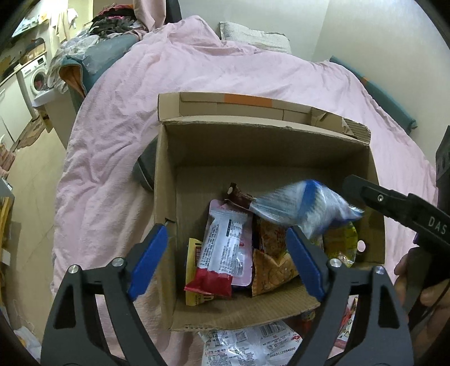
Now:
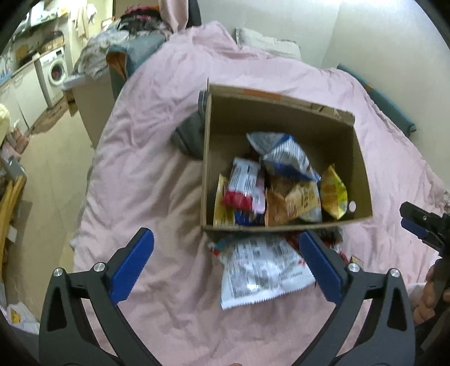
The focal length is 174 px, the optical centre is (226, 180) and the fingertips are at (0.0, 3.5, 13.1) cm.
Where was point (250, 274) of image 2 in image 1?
[233, 359]
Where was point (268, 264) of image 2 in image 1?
[254, 347]
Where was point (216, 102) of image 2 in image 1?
[174, 131]
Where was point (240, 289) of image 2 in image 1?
out of view
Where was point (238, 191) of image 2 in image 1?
[212, 269]
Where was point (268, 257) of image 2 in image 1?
[255, 339]
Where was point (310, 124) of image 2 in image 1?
[314, 147]
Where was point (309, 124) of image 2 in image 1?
[313, 148]
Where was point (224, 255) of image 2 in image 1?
[202, 337]
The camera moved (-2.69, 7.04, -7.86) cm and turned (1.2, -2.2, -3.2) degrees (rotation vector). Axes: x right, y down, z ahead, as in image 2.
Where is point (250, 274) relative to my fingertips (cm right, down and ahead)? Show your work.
Match in image 1: (233, 359)
Lens distortion: too large to triangulate
Depth by eye ≈ 17.4 cm
Right of the camera ≈ 2.8 cm
Down from the camera ≈ 10.6 cm
Offset = (right, down, depth) − fingertips = (2.8, 10.6, 17.4) − (0.0, 3.5, 13.1) = (2.8, 7.1, 4.3) cm
Would the fingertips close on that exact spot? no
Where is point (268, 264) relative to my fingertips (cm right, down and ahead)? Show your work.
Match in image 1: (254, 347)
Lens distortion: too large to triangulate
Depth by eye ≈ 18.4 cm
Right of the camera ≈ 5.0 cm
Down from the camera ≈ 9.9 cm
Offset = (right, down, depth) − fingertips = (5.0, 9.9, 18.4) − (0.0, 3.5, 13.1) = (5.0, 6.4, 5.3) cm
Would the fingertips close on that exact spot? no
